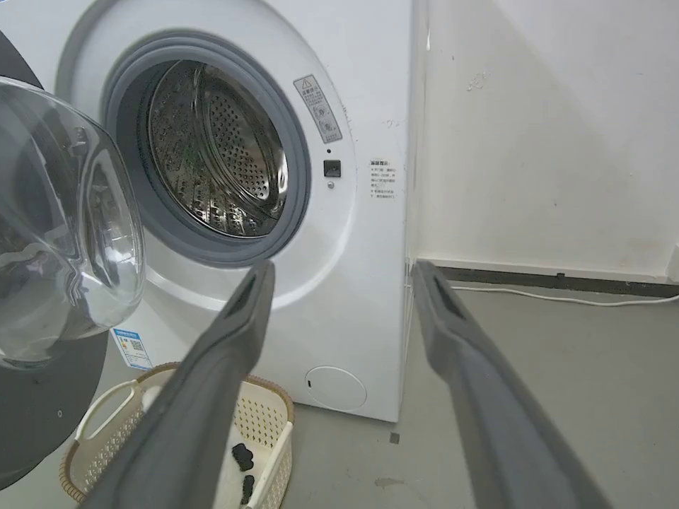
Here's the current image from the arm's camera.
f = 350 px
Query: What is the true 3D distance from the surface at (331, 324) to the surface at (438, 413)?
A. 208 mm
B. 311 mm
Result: B
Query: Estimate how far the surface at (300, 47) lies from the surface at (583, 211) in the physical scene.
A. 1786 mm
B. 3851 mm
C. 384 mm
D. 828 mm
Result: D
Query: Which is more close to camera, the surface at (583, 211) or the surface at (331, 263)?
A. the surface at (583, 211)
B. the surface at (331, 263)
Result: B
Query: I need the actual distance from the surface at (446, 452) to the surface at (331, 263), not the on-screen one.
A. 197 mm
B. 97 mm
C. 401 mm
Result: C
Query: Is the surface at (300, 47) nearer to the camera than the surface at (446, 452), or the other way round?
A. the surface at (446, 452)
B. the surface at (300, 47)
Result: B
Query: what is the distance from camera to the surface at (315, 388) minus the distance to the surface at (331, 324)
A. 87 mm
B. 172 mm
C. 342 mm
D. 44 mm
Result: A
